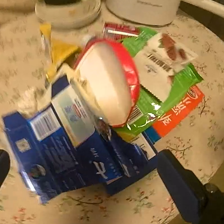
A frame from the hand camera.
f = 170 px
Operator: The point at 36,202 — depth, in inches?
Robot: The point at 36,202 appears at a camera distance of 7.8 inches.
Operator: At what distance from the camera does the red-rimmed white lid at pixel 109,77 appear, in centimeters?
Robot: The red-rimmed white lid at pixel 109,77 sits 18.7 centimeters from the camera.
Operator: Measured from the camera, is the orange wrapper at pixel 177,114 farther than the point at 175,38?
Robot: no
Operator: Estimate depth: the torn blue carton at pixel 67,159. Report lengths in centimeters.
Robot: The torn blue carton at pixel 67,159 has a depth from the camera of 19.4 centimeters.
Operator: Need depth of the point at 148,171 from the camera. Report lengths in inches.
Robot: In this image, the depth of the point at 148,171 is roughly 8.7 inches.
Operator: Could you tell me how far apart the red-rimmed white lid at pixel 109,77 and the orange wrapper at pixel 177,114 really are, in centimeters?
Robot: The Euclidean distance from the red-rimmed white lid at pixel 109,77 to the orange wrapper at pixel 177,114 measures 10.5 centimeters.
